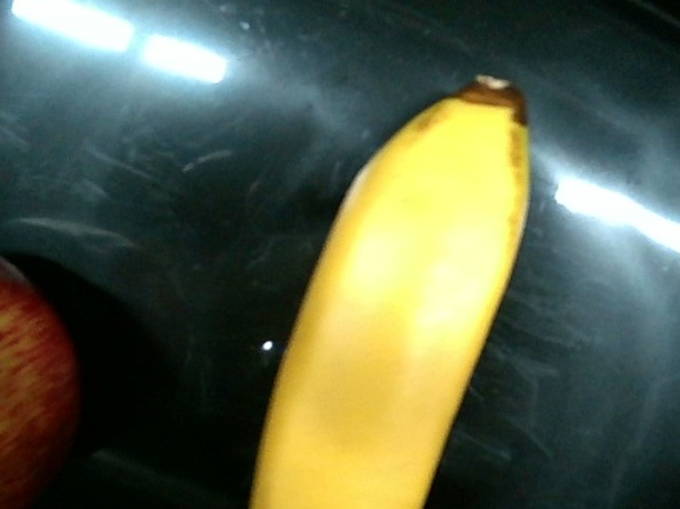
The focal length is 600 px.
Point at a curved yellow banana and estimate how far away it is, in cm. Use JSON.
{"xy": [411, 274], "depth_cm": 10.0}
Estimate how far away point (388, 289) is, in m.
0.101
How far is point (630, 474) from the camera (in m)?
0.147
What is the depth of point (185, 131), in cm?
13.6
